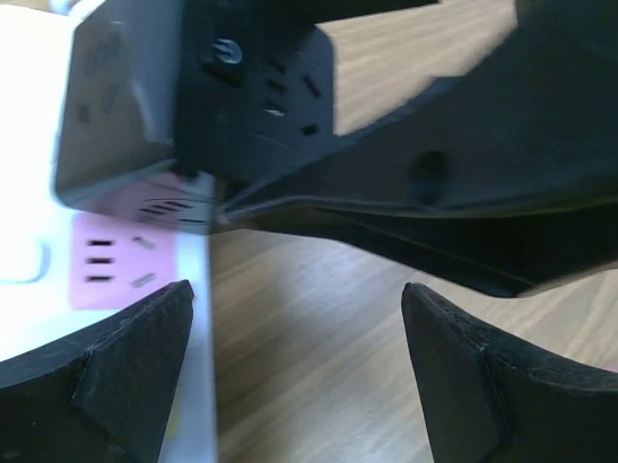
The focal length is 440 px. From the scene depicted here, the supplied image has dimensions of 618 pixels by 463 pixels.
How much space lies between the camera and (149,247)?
0.15 metres

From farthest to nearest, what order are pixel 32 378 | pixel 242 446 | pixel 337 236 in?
pixel 242 446, pixel 337 236, pixel 32 378

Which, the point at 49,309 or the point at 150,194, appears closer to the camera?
the point at 150,194

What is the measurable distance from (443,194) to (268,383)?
0.484ft

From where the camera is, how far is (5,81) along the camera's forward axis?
15.9cm

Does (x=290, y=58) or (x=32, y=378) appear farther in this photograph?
(x=290, y=58)

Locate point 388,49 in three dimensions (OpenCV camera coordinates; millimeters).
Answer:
(50, -115, 280)

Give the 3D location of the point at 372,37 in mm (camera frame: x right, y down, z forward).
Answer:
(40, -122, 279)

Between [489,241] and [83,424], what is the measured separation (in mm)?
85

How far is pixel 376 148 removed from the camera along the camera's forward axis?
0.219ft

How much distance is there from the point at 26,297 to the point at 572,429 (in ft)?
0.47

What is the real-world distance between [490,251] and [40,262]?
13.2 cm

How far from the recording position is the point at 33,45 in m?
0.17

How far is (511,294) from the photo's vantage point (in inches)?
3.99

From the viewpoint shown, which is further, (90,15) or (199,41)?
(90,15)

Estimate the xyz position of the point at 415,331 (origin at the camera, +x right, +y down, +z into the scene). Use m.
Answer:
(0.033, 0.031, 0.134)

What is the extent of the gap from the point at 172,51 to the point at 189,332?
0.09 metres

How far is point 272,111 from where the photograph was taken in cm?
11.4

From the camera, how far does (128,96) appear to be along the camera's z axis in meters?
0.10

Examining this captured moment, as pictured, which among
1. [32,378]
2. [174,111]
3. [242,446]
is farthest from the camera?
[242,446]

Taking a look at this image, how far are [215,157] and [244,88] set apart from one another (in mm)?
21

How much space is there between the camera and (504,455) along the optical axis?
0.07 meters

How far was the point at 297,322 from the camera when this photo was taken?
0.20 m
